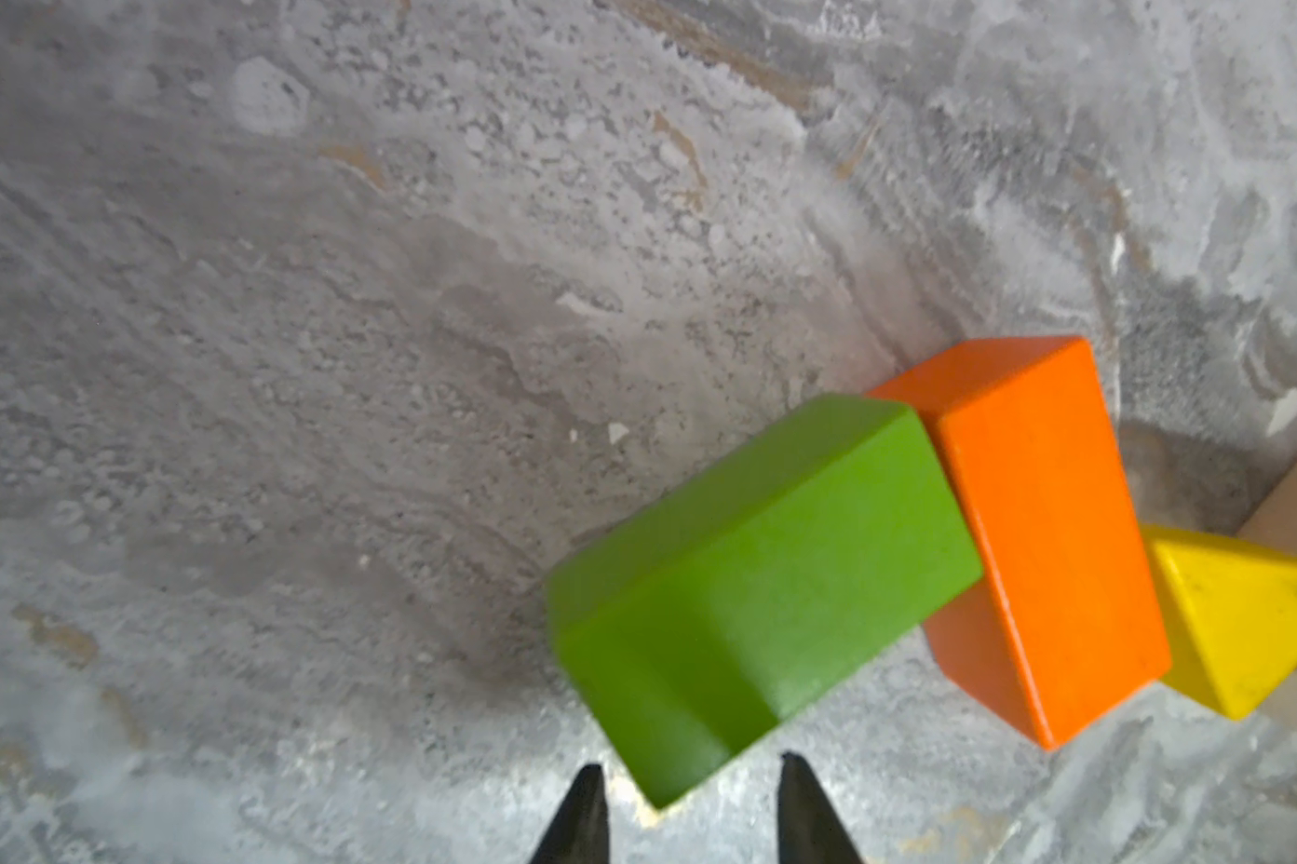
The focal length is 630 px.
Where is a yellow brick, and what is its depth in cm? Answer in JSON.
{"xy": [1252, 605], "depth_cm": 11.2}
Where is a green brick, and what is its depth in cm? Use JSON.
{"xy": [762, 582], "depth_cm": 8.8}
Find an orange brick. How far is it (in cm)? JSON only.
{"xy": [1054, 640], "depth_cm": 10.2}
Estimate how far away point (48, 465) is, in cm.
8.9
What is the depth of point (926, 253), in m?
0.119
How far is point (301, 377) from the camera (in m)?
0.095
